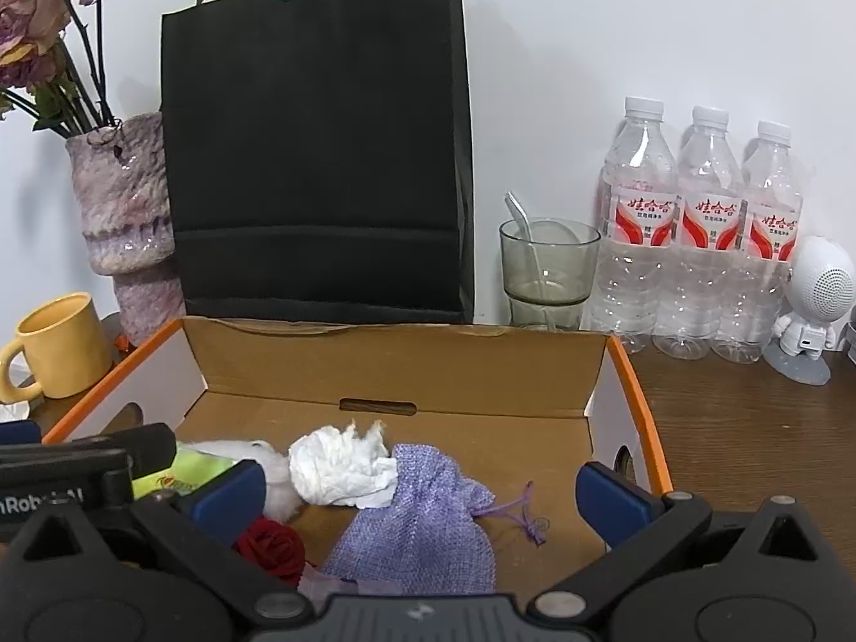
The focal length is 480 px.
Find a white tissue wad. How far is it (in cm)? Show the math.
Location: (344, 463)
Edge pixels: (290, 472), (397, 463)
Size in the image = √((397 − 290)² + (472 − 463)²) = 107 px
Actual size ≈ 5.9 cm
Distance = focal length × actual size / size in the image = 480 × 5.9 / 107 = 26.5 cm
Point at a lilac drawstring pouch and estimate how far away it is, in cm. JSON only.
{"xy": [421, 538], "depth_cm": 22.6}
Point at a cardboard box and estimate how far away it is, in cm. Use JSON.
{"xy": [395, 364], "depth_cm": 33.7}
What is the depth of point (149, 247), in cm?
39.8
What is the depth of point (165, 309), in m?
0.447
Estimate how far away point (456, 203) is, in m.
0.312
